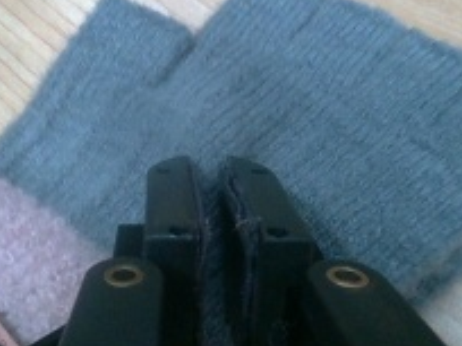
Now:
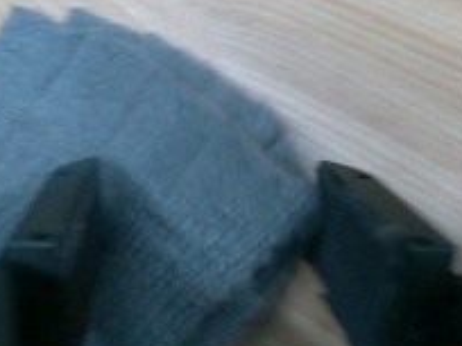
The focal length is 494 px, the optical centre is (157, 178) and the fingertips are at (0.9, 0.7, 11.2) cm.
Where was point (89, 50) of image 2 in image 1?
[332, 10]
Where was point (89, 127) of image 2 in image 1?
[340, 71]
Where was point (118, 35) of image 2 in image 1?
[354, 1]
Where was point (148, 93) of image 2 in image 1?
[399, 46]
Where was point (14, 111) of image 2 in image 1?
[265, 52]
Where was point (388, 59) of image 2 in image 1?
out of view
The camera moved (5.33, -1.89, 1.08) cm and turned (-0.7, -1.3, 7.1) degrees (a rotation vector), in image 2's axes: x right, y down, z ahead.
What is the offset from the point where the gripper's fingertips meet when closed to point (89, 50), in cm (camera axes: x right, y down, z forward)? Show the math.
Same point in image 1: (332, 10)
Lens distortion: small
With the camera's turn undone = (332, 10) rotated by (0.7, 1.3, -7.1) degrees = (323, -19)
Disparity in x = 323 - 89 = 234 px
Pixels from centre = 323 - 157 = 166 px
Depth = (focal length * move right - pixels from centre * move ahead) / disparity = (494 * 5.33 - 166 * 1.08) / 234 = (2633.02 - 179.28) / 234 = 2453.74 / 234 = 10.5 cm
Right of the camera = (x - centre x) * depth / focal length = (89 - 157) * 10.5 / 494 = -1.4 cm
Down from the camera = (y - centre y) * depth / focal length = (50 - 178) * 10.5 / 494 = -2.7 cm
From the fingertips = (right, down, depth) - fingertips = (-1.4, -2.7, 10.5) - (0.9, 0.7, 11.2) = (-2.3, -3.4, -0.7) cm
If I closed now, would that point be between the fingertips? no
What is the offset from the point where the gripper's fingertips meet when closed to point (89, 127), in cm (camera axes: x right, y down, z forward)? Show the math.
Same point in image 1: (340, 71)
Lens distortion: small
With the camera's turn undone = (340, 71) rotated by (0.7, 1.3, -7.1) degrees = (338, 41)
Disparity in x = 338 - 89 = 249 px
Pixels from centre = 338 - 157 = 181 px
Depth = (focal length * move right - pixels from centre * move ahead) / disparity = (494 * 5.33 - 181 * 1.08) / 249 = (2633.02 - 195.48) / 249 = 2437.54 / 249 = 9.8 cm
Right of the camera = (x - centre x) * depth / focal length = (89 - 157) * 9.8 / 494 = -1.3 cm
Down from the camera = (y - centre y) * depth / focal length = (127 - 178) * 9.8 / 494 = -1.0 cm
From the fingertips = (right, down, depth) - fingertips = (-1.3, -1.0, 9.8) - (0.9, 0.7, 11.2) = (-2.2, -1.7, -1.4) cm
If I closed now, would that point be between the fingertips? no
